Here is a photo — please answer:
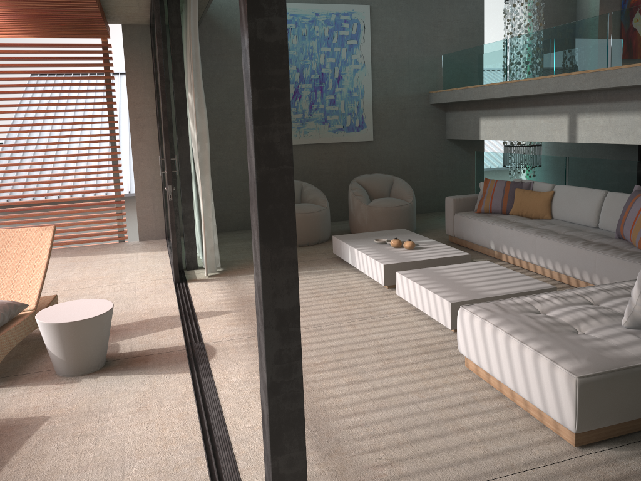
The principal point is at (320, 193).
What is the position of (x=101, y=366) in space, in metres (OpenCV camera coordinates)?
(-1.45, 1.14, 3.67)

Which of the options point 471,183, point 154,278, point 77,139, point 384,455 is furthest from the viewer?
point 77,139

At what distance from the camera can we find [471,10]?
8953 mm

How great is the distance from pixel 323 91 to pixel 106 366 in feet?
18.2

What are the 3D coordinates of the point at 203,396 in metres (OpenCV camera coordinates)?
(-0.68, 1.17, 3.20)

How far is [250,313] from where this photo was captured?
456 cm

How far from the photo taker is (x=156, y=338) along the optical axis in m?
4.15

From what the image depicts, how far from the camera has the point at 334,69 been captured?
833cm

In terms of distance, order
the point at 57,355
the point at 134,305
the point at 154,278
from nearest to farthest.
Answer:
the point at 57,355 → the point at 134,305 → the point at 154,278

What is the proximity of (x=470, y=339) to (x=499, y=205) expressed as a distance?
3.46m

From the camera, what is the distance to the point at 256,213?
1.72 meters

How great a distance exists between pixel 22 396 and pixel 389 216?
4792 millimetres

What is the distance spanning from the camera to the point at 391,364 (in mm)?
3511

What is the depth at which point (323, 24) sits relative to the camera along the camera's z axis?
821cm

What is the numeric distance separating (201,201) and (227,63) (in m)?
2.98

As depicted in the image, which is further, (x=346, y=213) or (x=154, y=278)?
(x=346, y=213)

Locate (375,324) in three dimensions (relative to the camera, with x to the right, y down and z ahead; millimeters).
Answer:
(422, 991, 4217)

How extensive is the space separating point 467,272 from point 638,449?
2168 millimetres

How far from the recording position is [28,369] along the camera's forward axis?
12.1 feet

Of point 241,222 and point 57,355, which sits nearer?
point 57,355

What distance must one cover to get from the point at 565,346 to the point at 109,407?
2.49 meters

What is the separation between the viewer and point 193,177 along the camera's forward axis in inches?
243

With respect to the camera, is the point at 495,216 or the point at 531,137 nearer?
the point at 495,216
